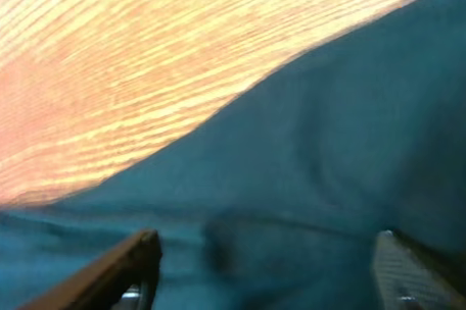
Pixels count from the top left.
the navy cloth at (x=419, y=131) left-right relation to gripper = right
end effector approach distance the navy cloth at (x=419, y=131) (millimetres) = 16
